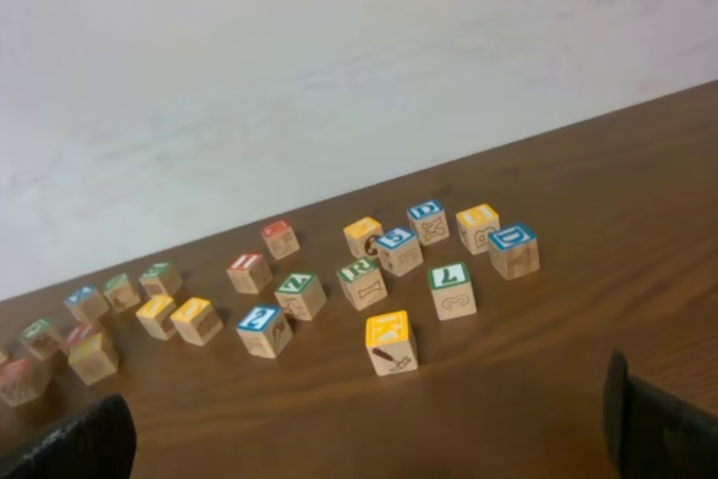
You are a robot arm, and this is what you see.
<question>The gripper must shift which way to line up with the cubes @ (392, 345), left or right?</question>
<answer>right</answer>
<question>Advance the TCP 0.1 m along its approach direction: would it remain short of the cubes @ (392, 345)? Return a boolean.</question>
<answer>True</answer>
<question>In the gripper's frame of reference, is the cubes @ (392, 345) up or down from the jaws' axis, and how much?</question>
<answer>Down 0.116 m</answer>
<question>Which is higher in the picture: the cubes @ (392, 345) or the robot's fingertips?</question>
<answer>The cubes @ (392, 345)</answer>
